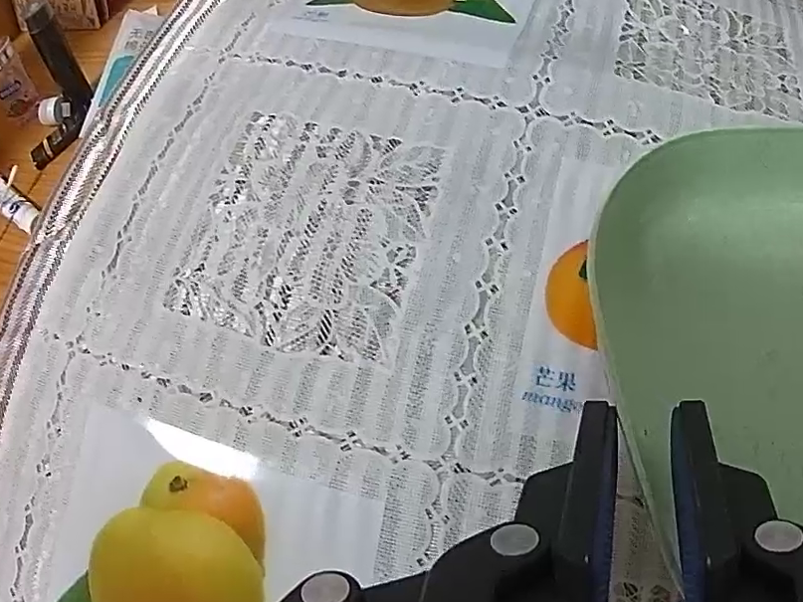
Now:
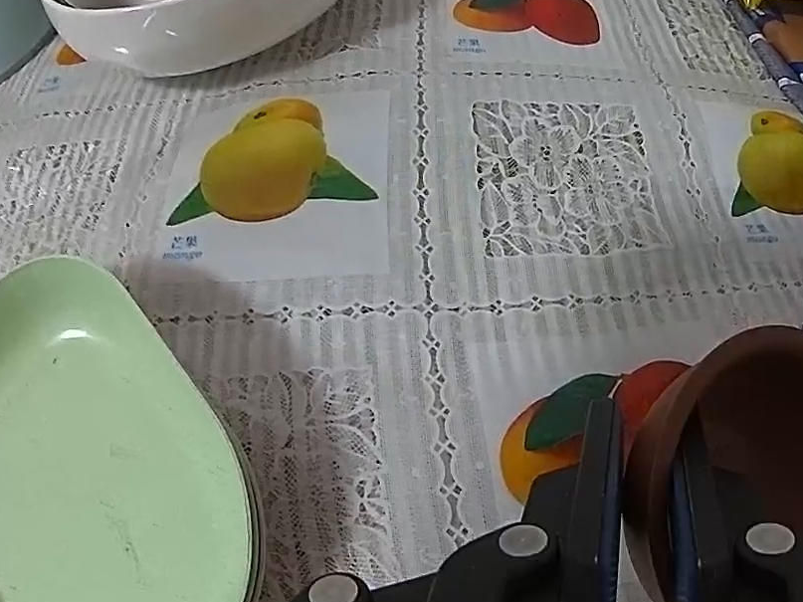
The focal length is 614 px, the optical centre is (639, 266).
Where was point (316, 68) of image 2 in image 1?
out of view
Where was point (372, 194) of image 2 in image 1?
out of view
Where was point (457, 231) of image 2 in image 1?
out of view
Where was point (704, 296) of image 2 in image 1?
out of view
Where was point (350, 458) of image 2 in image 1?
out of view
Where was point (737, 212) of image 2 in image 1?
out of view
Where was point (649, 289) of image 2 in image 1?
out of view
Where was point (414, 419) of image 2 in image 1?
out of view
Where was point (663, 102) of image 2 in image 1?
out of view
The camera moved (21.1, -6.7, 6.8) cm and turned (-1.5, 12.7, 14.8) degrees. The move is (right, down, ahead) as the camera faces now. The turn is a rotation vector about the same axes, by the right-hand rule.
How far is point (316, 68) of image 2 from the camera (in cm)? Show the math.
Same point in image 1: out of view, so can't triangulate
Estimated depth ~ 25.2 cm
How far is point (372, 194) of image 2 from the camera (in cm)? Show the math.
Same point in image 1: out of view, so can't triangulate
Estimated depth ~ 22.7 cm
